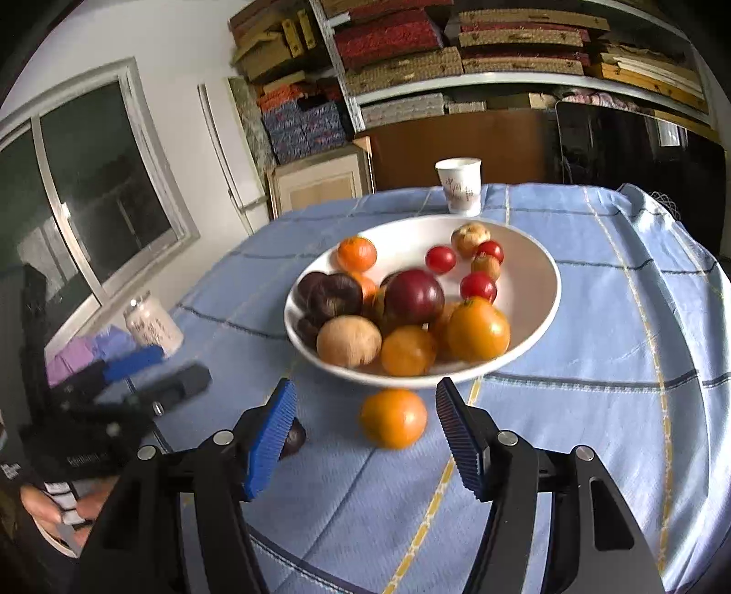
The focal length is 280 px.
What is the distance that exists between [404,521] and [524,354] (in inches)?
5.74

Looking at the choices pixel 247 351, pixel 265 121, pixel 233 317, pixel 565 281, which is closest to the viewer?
pixel 565 281

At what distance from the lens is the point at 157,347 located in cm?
19.1

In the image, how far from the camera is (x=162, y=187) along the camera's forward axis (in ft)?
3.339

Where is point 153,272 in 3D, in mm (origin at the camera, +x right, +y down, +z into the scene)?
(-1009, -185, 1040)

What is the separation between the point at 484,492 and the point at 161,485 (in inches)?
3.54

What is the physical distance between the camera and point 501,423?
0.509ft

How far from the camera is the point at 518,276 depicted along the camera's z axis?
245 millimetres

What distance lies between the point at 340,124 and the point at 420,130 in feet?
1.479

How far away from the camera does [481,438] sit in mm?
74

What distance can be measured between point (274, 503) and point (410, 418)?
0.360ft

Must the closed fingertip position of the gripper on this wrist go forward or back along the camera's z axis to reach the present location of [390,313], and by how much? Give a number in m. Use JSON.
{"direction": "forward", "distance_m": 0.057}

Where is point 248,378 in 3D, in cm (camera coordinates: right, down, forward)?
(-11.5, 6.4, 25.1)

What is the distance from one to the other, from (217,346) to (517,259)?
0.356 metres

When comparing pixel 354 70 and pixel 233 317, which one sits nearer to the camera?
pixel 233 317

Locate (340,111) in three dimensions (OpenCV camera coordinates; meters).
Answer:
(-0.138, -1.027, 1.176)

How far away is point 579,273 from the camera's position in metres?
0.237

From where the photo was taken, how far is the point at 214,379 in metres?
0.263

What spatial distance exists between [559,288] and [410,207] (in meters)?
0.363

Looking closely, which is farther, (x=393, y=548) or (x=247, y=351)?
(x=247, y=351)

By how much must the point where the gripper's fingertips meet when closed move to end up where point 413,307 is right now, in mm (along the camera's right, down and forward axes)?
(28, -39, 45)

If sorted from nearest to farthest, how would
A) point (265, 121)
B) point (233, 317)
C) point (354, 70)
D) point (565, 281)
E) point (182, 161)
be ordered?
1. point (565, 281)
2. point (233, 317)
3. point (354, 70)
4. point (182, 161)
5. point (265, 121)

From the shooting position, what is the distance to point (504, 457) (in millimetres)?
67

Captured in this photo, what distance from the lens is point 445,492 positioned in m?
0.133

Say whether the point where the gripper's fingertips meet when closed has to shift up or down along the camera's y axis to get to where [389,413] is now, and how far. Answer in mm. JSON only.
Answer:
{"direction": "down", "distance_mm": 20}

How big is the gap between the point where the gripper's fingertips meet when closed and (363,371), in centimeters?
5.7
